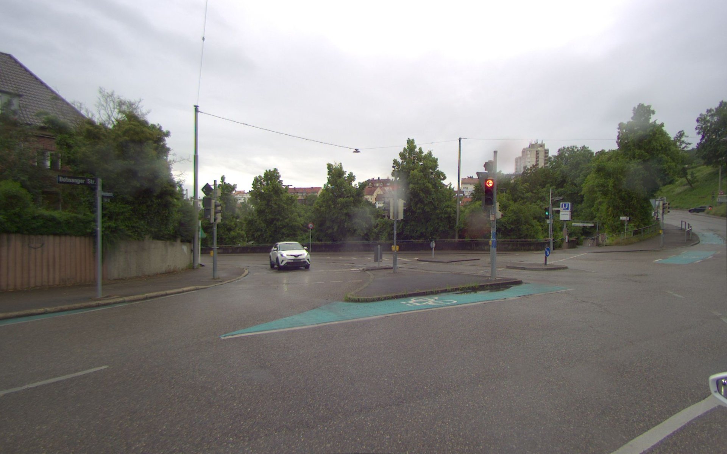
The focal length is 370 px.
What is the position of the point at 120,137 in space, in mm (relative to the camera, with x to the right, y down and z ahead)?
(-8514, -3060, 12900)

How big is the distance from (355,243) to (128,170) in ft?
84.4

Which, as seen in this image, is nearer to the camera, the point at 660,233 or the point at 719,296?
the point at 719,296

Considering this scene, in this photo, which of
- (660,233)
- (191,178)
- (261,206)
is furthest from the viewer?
(261,206)

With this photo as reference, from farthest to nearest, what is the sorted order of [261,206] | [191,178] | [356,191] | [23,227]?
[261,206] → [356,191] → [191,178] → [23,227]

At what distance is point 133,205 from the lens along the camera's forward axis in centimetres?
1442

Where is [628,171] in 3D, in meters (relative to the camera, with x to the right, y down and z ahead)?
(22.18, -4.70, 31.56)

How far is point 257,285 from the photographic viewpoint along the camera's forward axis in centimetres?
1233

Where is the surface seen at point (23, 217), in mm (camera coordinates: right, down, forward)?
(-10049, -349, 10929)

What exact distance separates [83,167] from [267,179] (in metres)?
33.6

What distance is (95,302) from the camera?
29.1ft

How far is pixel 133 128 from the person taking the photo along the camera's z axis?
12.8 metres

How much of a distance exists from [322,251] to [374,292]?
28738mm

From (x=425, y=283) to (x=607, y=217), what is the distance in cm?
2767

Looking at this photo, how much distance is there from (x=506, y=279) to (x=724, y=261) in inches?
467

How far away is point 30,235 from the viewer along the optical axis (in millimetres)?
11269

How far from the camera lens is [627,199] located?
103ft

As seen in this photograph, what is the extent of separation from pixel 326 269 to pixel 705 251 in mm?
20542

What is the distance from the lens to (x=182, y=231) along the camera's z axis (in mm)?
19281

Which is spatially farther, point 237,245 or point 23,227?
point 237,245

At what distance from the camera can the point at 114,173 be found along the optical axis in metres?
13.4

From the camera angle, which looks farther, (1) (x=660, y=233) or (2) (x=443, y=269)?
(1) (x=660, y=233)

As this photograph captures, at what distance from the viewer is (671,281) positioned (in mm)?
10870
